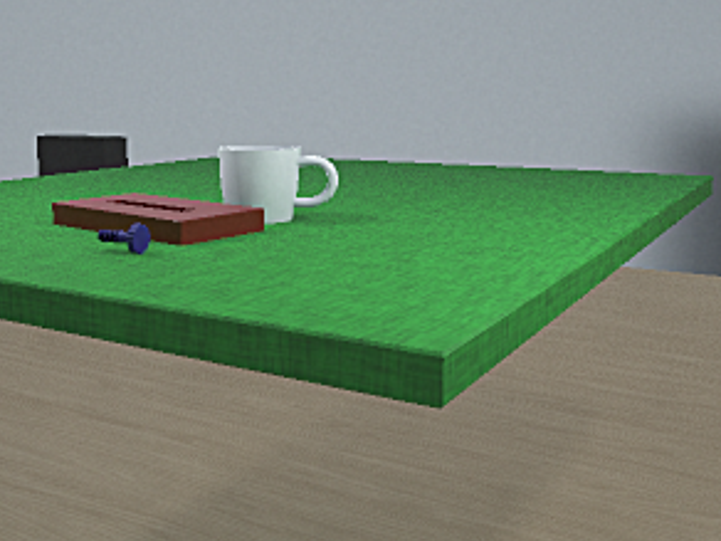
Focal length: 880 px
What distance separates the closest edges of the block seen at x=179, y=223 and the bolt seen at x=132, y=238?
3.2 cm
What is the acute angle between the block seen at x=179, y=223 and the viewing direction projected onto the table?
54 deg
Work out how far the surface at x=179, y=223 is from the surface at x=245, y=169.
13.2 cm
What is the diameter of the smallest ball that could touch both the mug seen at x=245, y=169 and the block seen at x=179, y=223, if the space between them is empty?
1.8 cm
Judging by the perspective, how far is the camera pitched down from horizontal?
12 deg
